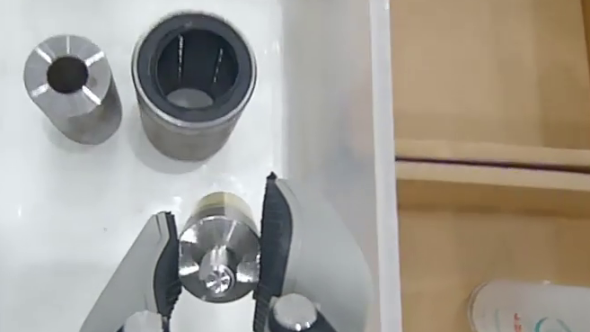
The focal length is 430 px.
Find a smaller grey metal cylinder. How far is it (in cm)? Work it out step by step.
Position in the image: (67, 78)
Edges: (35, 103), (112, 78)
Size in the image = √((112 - 35)² + (103 - 78)²) = 81 px
True size ≈ 3.6 cm
Distance from the camera = focal length × true size / size in the image = 430 × 3.6 / 81 = 19.1 cm
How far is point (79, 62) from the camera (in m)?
0.192
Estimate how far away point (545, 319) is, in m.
0.201
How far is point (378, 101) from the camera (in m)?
0.159
